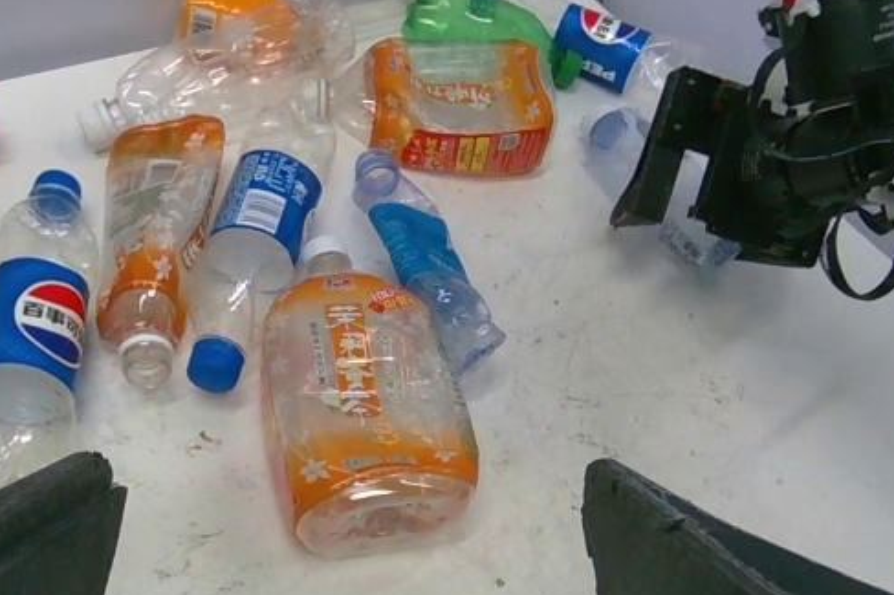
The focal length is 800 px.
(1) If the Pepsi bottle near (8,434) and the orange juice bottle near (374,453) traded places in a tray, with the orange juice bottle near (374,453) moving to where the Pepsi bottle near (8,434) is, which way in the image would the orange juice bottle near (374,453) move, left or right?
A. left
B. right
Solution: A
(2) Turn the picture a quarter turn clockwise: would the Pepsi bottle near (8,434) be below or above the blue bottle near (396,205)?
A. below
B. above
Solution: B
